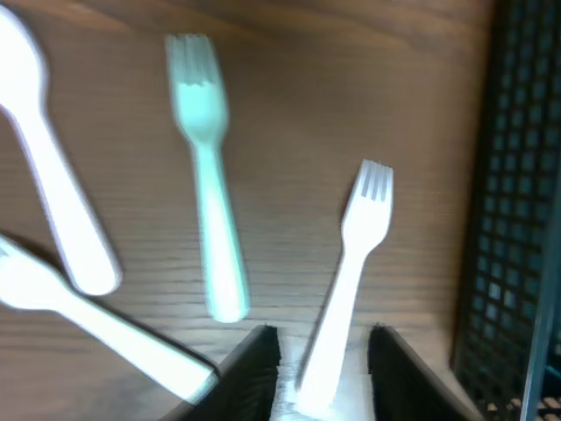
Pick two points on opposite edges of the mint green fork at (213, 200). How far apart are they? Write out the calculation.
Physical size ~ 16.6 cm
Opposite edges: (190, 35), (231, 322)
Size in pixels = sqrt((231 - 190)**2 + (322 - 35)**2) = 290 px
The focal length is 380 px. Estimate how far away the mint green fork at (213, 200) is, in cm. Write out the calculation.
Depth = focal length * physical size / size in pixels = 380 * 16.6 / 290 = 21.8 cm
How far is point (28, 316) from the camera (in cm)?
20.9
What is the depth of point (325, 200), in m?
0.23
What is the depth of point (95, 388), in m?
0.22
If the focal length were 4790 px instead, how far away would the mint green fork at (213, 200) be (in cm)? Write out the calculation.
Depth = focal length * physical size / size in pixels = 4790 * 16.6 / 290 = 274.2 cm
